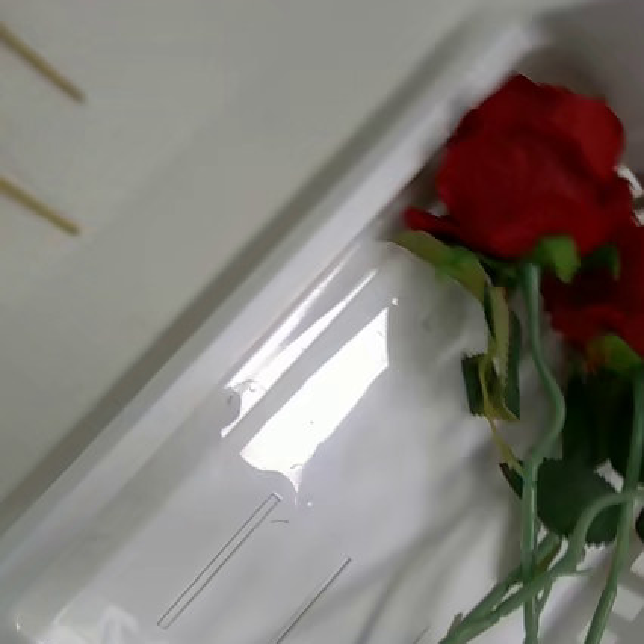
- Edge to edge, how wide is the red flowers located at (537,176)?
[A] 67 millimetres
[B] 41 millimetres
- [A]
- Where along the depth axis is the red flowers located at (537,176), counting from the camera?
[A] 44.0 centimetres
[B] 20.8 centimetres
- [B]
